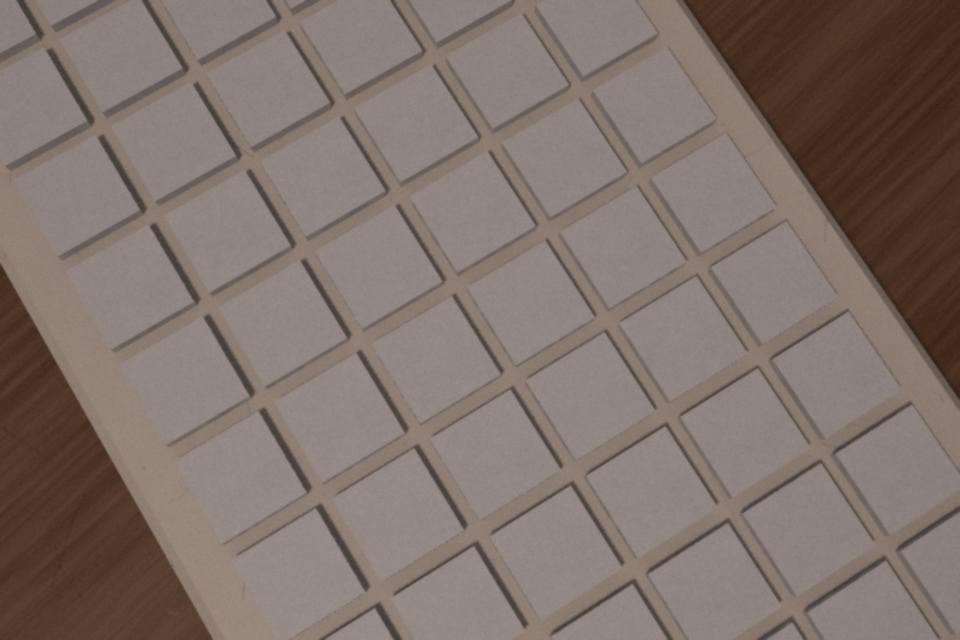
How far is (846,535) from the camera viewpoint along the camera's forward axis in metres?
0.22

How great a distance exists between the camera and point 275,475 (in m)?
0.22

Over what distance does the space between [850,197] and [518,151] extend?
0.07 metres

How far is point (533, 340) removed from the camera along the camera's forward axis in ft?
0.74

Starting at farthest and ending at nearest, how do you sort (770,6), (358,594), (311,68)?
(770,6), (311,68), (358,594)

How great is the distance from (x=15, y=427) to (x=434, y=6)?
107 mm

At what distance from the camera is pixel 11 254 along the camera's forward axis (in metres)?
0.23

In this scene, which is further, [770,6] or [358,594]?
[770,6]

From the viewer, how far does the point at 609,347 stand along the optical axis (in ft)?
0.74

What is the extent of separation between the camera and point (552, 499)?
0.22 metres

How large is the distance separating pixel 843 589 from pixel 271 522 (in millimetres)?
95

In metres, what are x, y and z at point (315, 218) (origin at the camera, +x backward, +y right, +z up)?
(-0.230, -0.028, 0.018)

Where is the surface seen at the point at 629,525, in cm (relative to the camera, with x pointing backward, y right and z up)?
(-22.0, 2.5, -3.4)

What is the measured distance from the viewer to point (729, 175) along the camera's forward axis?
233 millimetres

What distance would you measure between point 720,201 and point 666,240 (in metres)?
0.01

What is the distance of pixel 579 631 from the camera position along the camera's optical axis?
0.22 metres

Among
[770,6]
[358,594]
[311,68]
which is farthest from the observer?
[770,6]

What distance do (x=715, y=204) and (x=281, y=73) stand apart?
8.0cm

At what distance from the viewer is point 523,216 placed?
9.08 inches

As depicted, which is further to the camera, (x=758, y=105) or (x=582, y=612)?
(x=758, y=105)

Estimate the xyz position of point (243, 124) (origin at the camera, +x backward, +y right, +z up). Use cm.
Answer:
(-23.3, -4.1, 3.4)

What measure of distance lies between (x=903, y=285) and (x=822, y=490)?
4.8cm
